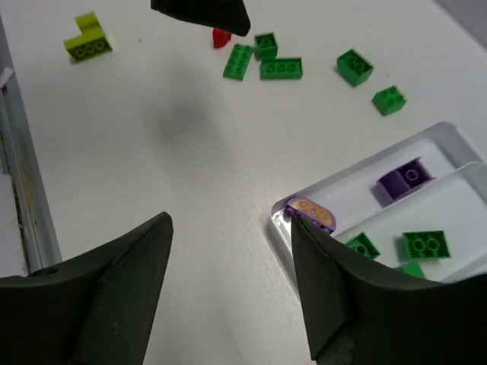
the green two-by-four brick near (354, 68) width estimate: 53mm
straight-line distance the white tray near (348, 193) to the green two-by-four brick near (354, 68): 195mm
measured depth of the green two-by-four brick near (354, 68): 442mm
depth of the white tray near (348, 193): 390mm
